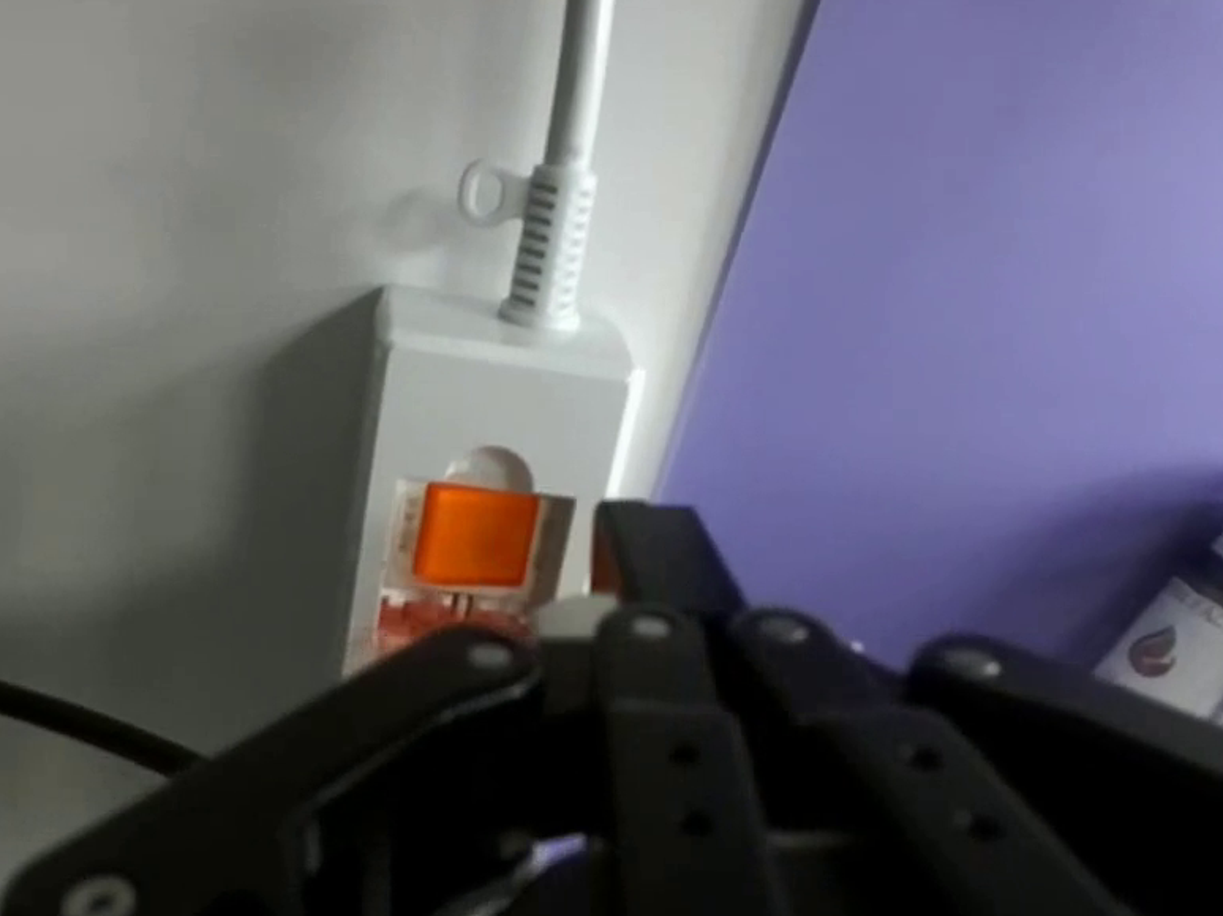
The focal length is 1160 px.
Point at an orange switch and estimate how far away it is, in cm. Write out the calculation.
Position in the image: (476, 536)
Edges: (419, 531), (533, 546)
Size in pixels = sqrt((533 - 419)^2 + (546 - 531)^2) = 115 px
Real size ≈ 2.2 cm
Depth = focal length * real size / size in pixels = 1160 * 2.2 / 115 = 22.2 cm
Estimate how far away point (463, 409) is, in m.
0.207
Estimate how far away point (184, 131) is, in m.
0.227
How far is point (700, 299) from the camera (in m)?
0.239
